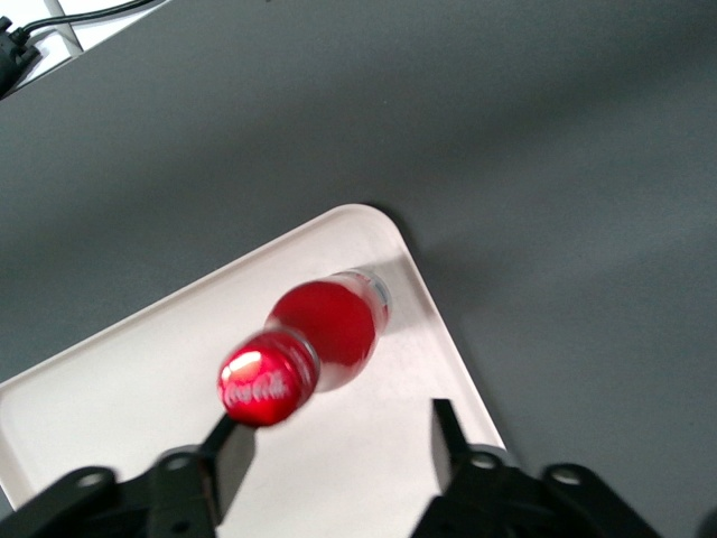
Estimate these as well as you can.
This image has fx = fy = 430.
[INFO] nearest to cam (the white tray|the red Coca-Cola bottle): the red Coca-Cola bottle
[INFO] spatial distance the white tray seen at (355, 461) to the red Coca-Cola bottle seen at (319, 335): 20.0 cm
